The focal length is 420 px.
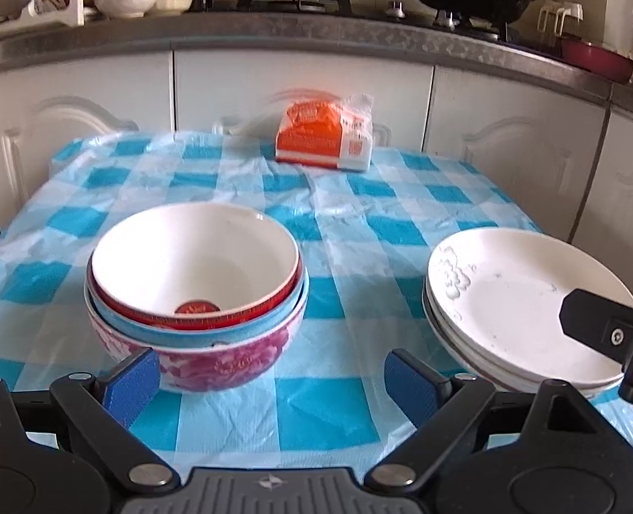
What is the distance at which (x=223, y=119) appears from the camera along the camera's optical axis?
0.614 m

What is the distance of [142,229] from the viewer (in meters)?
0.245

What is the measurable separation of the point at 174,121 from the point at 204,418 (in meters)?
0.519

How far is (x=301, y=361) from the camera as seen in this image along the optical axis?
267 millimetres

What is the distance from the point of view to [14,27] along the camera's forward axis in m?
0.460

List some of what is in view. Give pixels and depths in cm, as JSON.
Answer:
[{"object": "orange-and-white soft tissue pack", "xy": [325, 135], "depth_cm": 53.3}, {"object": "blue-and-white checked plastic cloth", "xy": [329, 406], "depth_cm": 23.7}]

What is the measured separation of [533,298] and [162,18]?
572 millimetres

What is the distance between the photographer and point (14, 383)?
20.1 centimetres

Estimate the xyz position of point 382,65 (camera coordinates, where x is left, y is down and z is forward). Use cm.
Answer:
(-10.8, -29.6, 59.3)

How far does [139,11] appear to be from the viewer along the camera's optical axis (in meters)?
0.551

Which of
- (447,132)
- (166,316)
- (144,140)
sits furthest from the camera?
(447,132)

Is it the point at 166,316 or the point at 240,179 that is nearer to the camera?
the point at 166,316

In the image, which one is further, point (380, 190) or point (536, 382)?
point (380, 190)

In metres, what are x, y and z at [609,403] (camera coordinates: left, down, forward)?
(-0.216, 0.106, 0.233)

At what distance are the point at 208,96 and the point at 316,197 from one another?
276 millimetres

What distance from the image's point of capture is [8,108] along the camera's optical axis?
1.764 ft

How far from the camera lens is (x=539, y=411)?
0.077m

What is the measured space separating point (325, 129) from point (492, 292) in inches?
12.62
